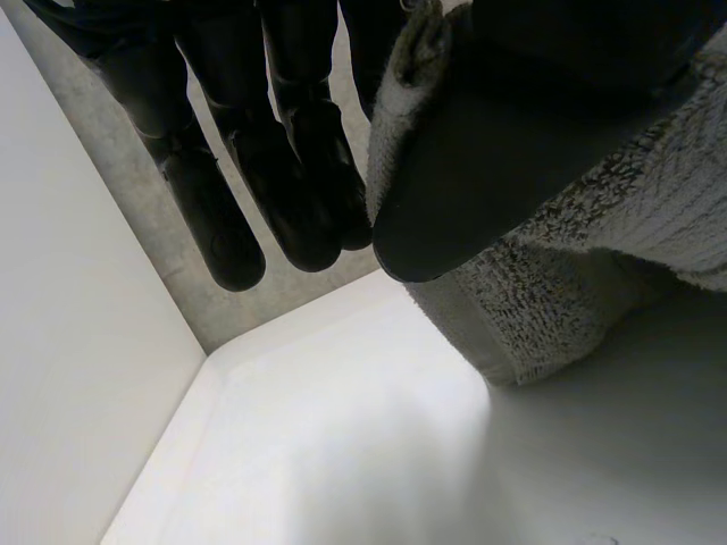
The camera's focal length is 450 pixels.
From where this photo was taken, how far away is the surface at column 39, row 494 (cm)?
31.7
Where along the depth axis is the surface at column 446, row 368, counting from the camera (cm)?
32.9
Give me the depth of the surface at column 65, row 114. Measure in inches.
24.5
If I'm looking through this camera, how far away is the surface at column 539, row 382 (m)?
0.264
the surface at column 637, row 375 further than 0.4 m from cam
no
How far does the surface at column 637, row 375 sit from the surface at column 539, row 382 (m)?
0.052
